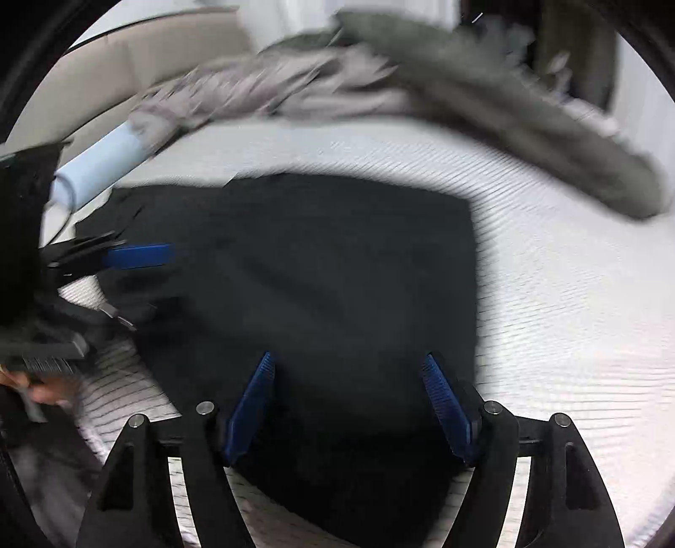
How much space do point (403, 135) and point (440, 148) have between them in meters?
0.092

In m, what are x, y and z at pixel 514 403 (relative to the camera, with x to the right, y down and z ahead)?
(0.118, 0.081, 0.139)

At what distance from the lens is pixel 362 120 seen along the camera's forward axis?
1.744ft

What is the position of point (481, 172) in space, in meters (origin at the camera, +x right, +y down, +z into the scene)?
(0.223, -0.191, 0.351)

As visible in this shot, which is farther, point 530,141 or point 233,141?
point 233,141

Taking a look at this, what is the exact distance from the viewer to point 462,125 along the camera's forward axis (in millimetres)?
500

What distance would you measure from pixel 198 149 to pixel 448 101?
0.612 m

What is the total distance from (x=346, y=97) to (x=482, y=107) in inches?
13.16

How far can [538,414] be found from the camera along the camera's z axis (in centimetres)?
13.1

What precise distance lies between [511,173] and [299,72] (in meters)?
0.600

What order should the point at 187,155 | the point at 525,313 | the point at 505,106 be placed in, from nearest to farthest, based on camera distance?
the point at 525,313 < the point at 505,106 < the point at 187,155

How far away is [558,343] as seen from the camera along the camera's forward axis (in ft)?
0.532

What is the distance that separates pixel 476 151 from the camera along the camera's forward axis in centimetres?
41.0

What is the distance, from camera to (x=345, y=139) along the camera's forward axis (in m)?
0.444

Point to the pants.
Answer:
[329,274]

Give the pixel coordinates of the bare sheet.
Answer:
(570,295)

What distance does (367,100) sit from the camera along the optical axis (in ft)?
1.686

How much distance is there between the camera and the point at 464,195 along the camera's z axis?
11.83 inches

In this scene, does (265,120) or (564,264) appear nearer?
(564,264)
